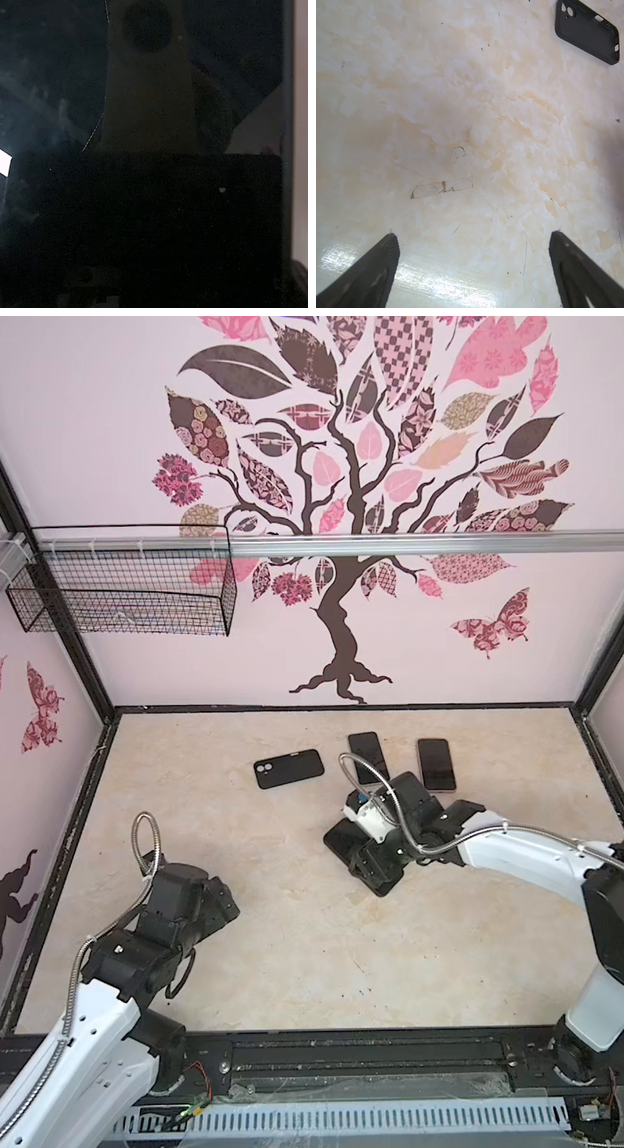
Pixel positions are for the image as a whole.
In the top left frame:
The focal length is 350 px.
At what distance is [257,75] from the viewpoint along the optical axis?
0.078 metres

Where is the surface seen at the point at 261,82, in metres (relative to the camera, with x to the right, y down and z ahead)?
(0.024, -0.015, 0.078)

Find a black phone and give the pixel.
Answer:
(125, 55)

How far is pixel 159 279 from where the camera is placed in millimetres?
89

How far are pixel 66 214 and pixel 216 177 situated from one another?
3.6 centimetres

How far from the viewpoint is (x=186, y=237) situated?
3.39 inches

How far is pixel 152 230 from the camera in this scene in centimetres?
8.6

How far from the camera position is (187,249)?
3.42 inches

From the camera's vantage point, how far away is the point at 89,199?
84 mm

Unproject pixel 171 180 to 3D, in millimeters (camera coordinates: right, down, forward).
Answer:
(4, 5, 83)

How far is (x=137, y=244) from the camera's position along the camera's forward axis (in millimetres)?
87

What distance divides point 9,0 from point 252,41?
5.6 centimetres

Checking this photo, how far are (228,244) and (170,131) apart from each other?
0.091 feet

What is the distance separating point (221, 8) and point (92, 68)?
0.032 m

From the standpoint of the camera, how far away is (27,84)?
79mm
